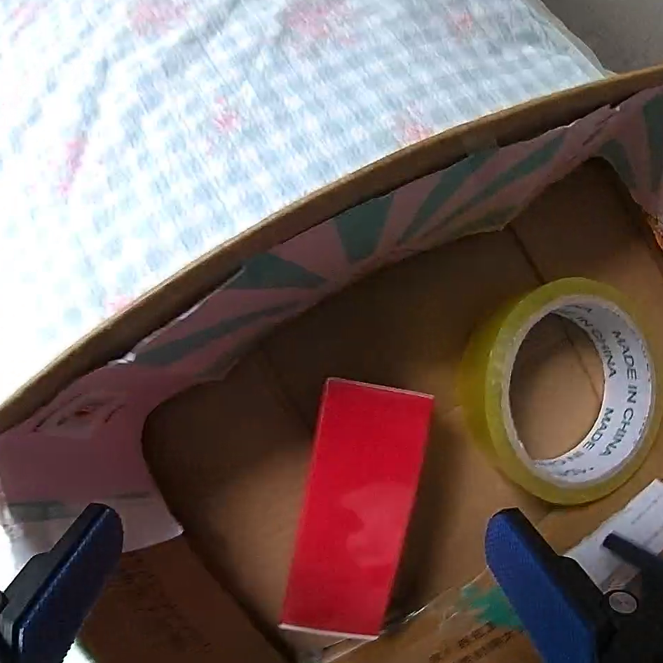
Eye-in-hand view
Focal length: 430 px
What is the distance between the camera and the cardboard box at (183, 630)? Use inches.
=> 5.8 inches
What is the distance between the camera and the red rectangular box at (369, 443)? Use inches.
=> 6.1 inches
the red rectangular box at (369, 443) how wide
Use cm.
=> 4.0 centimetres
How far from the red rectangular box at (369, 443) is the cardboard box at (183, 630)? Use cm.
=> 10.6 centimetres
